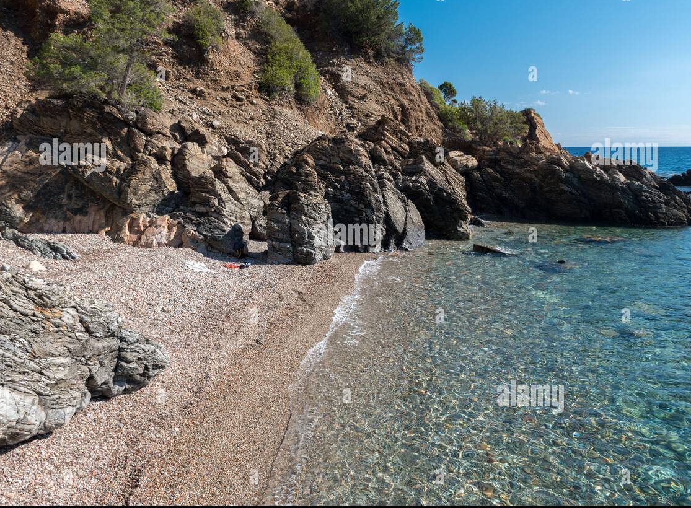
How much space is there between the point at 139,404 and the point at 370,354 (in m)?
7.02

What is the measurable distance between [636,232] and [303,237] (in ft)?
104

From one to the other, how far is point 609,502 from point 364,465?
501cm

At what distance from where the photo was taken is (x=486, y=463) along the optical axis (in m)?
8.34

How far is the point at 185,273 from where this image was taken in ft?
52.9

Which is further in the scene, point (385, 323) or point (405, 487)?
point (385, 323)

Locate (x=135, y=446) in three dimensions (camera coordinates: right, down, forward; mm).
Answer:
(-4450, 4089, 7865)

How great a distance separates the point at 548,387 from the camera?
11.2 metres

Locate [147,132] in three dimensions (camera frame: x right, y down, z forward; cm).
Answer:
(-1137, -696, 2182)

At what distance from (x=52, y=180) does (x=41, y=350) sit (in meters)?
15.8

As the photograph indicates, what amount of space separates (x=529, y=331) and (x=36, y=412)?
1529 centimetres

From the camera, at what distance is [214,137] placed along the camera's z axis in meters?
26.0

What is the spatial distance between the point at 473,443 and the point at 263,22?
1705 inches

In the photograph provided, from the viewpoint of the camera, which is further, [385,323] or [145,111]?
[145,111]

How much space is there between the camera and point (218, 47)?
1340 inches

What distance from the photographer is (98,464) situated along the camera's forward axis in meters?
7.26

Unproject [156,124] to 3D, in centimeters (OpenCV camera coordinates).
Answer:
(-1101, -750, 2218)

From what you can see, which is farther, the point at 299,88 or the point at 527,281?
the point at 299,88

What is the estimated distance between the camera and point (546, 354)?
13.1 metres

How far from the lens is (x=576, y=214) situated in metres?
39.4

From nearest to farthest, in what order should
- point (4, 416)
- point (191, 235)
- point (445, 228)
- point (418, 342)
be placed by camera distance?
point (4, 416)
point (418, 342)
point (191, 235)
point (445, 228)

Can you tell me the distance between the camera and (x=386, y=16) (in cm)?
4799

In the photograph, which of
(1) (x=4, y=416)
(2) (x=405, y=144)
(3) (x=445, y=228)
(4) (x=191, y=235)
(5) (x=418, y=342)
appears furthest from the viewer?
(2) (x=405, y=144)
